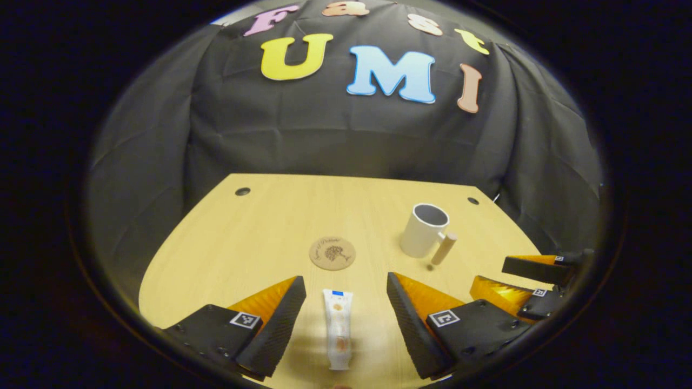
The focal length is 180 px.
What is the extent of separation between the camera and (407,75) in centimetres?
57.5

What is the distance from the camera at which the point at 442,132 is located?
72.2cm

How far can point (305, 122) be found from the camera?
73.3 cm

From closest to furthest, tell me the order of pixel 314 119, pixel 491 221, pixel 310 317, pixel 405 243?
pixel 310 317 → pixel 405 243 → pixel 491 221 → pixel 314 119

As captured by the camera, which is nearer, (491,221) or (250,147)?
(491,221)

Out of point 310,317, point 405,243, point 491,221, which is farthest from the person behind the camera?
point 491,221

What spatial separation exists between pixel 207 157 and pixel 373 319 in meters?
1.200

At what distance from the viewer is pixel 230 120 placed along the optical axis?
691 millimetres

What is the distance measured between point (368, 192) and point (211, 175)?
3.267ft

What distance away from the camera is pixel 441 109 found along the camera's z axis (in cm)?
65.5

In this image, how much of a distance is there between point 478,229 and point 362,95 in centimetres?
77.1

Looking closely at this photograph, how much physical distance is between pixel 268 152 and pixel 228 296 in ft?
2.599

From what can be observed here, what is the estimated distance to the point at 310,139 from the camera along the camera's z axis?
0.781 metres

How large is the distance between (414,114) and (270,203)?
0.762m

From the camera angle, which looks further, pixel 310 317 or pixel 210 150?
pixel 210 150

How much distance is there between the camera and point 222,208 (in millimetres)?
451

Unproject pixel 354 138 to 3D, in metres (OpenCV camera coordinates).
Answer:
(0.046, -0.327, 0.778)

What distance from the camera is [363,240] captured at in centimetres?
38.2

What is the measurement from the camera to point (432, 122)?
0.702 m

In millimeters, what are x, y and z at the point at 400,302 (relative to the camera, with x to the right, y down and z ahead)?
(38, 81, 95)

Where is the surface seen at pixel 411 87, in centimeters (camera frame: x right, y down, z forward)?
(31.2, -59.6, 61.2)

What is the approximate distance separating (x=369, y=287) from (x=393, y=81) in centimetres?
88.3

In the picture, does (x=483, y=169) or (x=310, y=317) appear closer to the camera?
(x=310, y=317)
